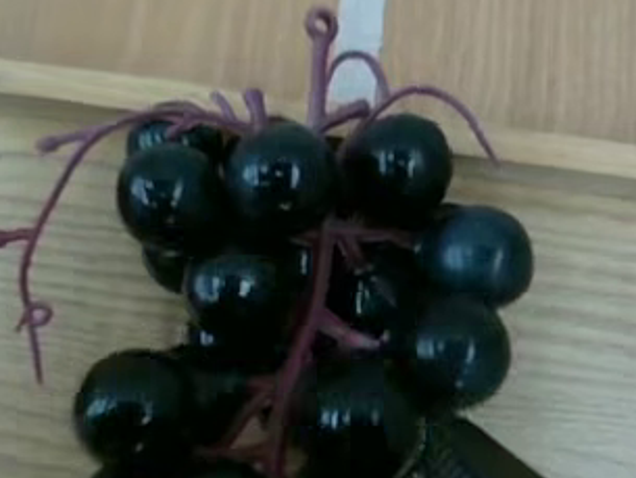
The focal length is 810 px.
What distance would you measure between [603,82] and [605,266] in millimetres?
50

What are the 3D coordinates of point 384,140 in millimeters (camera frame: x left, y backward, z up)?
(-13, -154, 19)

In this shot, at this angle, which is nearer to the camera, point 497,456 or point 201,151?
point 497,456

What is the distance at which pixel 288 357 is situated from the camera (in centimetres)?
14.4

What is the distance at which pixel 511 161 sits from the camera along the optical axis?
0.180 metres

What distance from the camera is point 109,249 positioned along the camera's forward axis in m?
0.187

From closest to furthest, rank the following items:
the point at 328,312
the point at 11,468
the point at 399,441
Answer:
1. the point at 399,441
2. the point at 328,312
3. the point at 11,468

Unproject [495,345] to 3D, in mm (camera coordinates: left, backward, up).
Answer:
(-30, -140, -18)

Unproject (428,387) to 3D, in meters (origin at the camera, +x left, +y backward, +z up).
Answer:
(-0.019, -0.139, -0.025)

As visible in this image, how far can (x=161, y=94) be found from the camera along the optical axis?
0.590ft

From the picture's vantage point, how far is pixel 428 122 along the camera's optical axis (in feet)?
0.514

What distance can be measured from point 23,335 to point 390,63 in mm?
112

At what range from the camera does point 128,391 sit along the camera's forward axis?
129 mm

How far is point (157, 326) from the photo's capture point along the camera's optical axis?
183 mm

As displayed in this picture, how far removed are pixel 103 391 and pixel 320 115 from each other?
0.079 m

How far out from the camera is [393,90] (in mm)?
206

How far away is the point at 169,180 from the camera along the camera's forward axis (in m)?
0.146

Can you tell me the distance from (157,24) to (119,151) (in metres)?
0.040

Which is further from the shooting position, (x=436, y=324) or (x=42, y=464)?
(x=42, y=464)

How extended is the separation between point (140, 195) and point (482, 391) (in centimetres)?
7.0

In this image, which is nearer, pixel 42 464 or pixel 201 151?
pixel 201 151

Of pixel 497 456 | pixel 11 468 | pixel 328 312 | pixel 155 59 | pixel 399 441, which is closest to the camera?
pixel 497 456

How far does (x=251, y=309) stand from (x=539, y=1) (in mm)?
123
